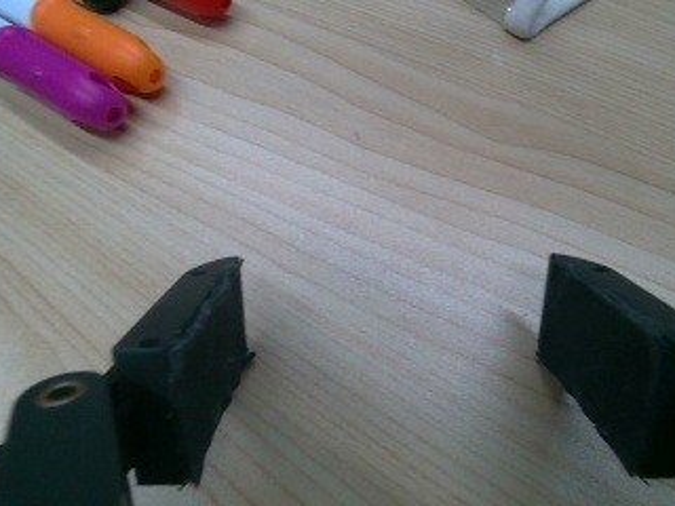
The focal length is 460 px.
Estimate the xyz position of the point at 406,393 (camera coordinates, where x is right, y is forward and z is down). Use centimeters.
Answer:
(1.5, 10.0, 3.1)

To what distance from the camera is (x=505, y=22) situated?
0.16 metres

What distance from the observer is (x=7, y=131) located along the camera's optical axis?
0.14 m

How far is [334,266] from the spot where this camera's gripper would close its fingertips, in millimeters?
15

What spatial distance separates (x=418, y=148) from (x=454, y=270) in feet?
0.14

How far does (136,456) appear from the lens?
64mm

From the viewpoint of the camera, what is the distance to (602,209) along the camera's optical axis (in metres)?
0.12

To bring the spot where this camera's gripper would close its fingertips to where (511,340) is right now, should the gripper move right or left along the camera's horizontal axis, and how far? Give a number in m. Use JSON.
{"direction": "right", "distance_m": 0.027}

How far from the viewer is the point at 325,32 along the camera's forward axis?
0.531ft

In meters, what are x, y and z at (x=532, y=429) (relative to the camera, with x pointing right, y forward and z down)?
(0.041, 0.095, 0.037)

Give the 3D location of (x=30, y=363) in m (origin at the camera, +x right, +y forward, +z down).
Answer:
(-0.070, 0.106, 0.025)

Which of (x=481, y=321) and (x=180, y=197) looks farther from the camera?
(x=180, y=197)

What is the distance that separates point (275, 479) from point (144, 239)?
6.9 cm

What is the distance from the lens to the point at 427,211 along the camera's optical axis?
0.403ft

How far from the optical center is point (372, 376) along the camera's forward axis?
0.334ft

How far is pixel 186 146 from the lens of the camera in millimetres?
137

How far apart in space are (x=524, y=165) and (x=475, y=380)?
2.56 inches

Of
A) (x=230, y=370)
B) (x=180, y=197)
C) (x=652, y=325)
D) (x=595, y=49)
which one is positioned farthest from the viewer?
(x=595, y=49)

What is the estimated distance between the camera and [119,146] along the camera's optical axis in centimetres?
13.8

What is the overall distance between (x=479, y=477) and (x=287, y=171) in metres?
0.09

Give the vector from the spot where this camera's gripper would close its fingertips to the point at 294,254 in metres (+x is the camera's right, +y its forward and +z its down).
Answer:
(-0.024, 0.006, -0.006)

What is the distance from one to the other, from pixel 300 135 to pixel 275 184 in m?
0.02

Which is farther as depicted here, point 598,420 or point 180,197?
point 180,197

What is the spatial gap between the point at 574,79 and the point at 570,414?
109 millimetres

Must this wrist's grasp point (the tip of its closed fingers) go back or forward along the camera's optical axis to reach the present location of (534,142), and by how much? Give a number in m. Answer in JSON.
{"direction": "forward", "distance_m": 0.022}

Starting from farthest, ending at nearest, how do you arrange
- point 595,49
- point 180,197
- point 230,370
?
point 595,49 → point 180,197 → point 230,370

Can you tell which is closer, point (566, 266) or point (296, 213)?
point (566, 266)
